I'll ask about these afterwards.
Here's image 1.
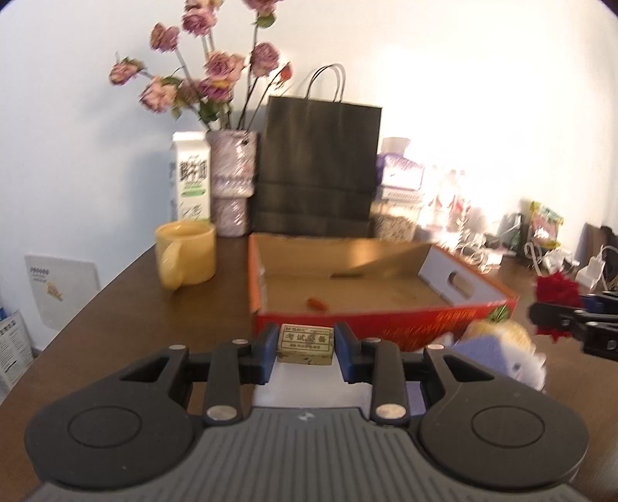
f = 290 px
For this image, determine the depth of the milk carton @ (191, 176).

53.6 cm

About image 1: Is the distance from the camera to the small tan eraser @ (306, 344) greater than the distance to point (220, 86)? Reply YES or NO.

NO

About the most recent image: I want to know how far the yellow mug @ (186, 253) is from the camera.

38.8 cm

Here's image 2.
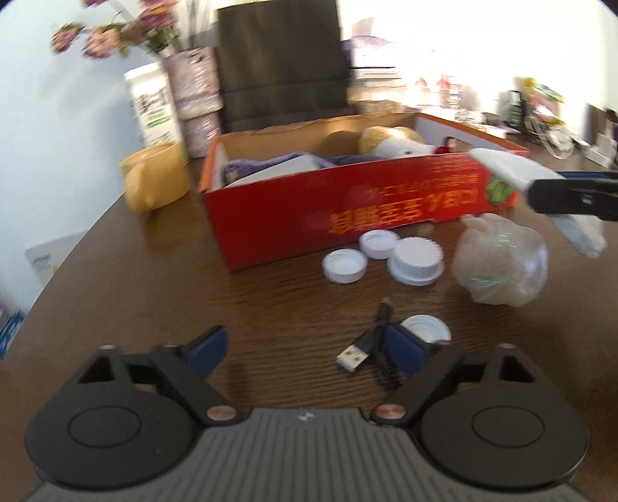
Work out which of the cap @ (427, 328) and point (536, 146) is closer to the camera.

the cap @ (427, 328)

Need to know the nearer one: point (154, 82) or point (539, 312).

point (539, 312)

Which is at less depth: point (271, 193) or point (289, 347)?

point (289, 347)

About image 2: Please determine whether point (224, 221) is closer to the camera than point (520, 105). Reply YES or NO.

YES

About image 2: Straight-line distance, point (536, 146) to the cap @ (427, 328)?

70.2 cm

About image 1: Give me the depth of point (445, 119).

66.8 cm

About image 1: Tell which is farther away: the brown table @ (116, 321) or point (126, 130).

point (126, 130)

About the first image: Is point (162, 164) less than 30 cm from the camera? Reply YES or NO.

NO

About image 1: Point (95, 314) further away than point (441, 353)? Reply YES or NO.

YES

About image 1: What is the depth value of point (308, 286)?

44.5 cm

